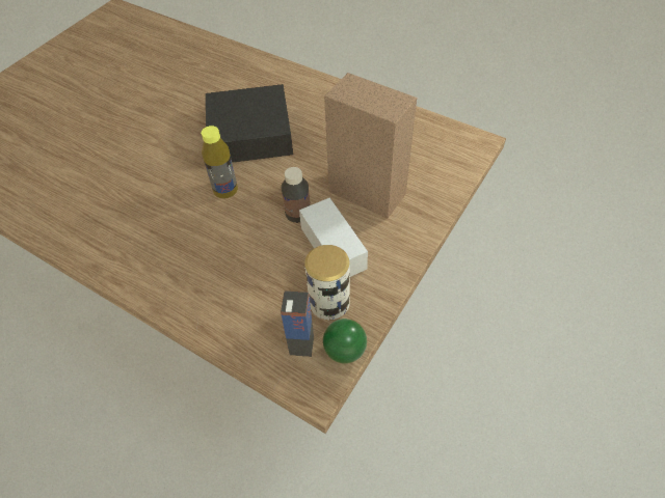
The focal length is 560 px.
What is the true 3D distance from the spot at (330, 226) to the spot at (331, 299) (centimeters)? approximately 15.3 centimetres
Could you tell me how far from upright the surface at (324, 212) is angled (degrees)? approximately 90 deg
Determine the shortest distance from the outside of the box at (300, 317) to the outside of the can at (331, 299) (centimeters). approximately 3.3 centimetres
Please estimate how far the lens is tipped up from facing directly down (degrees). approximately 36 deg
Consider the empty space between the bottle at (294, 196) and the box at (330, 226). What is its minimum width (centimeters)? approximately 1.3 centimetres
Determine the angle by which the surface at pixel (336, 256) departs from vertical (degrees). approximately 90 deg
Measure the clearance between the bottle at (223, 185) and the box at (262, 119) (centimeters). approximately 4.5 centimetres
